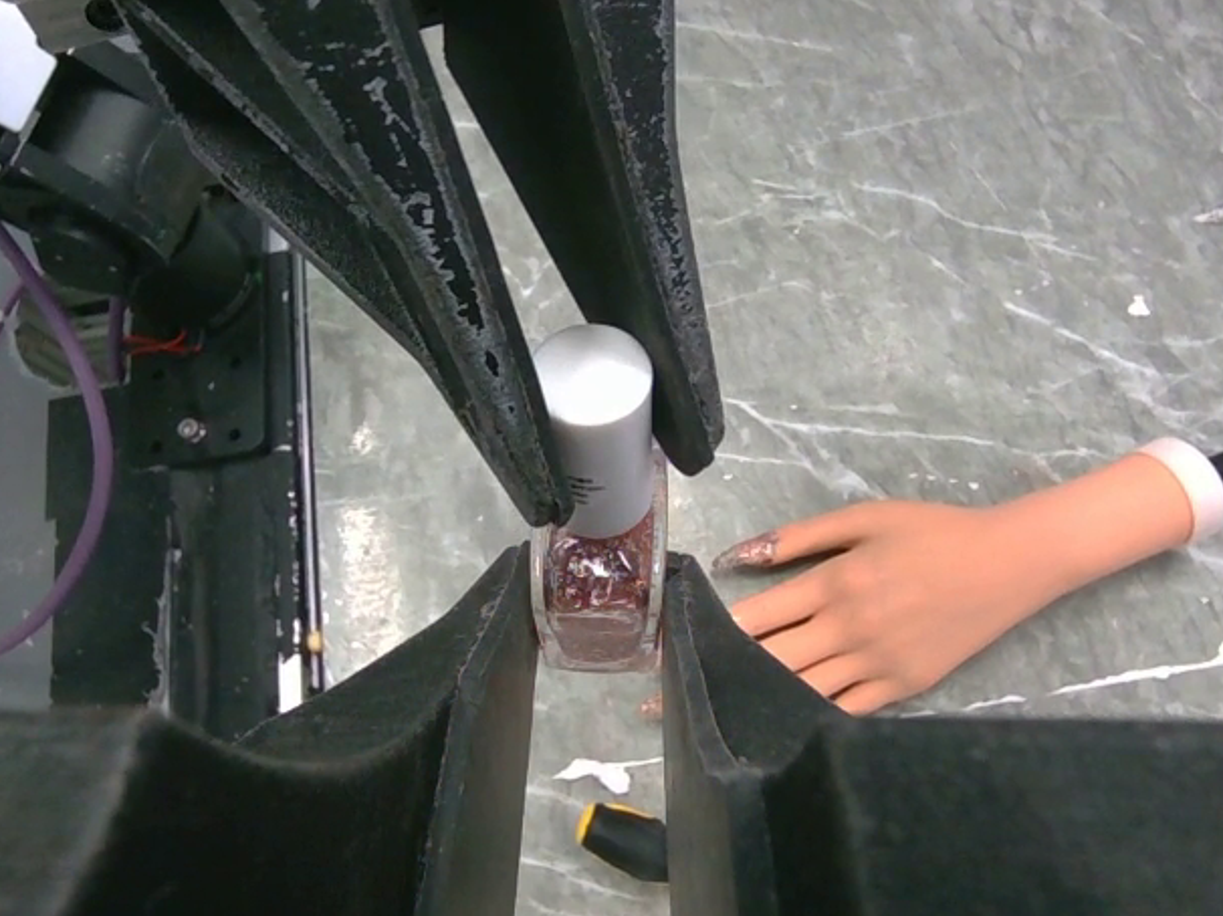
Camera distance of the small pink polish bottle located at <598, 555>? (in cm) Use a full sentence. The distance from the camera to the small pink polish bottle located at <598, 555> is 12.7 cm.
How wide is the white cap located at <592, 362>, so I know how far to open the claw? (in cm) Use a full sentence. In reality, the white cap located at <592, 362> is 1.2 cm wide.
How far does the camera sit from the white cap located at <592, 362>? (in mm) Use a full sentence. In camera coordinates, the white cap located at <592, 362> has a depth of 108 mm.
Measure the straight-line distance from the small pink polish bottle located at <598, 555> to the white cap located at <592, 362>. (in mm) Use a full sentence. distance from the small pink polish bottle located at <598, 555> to the white cap located at <592, 362> is roughly 32 mm
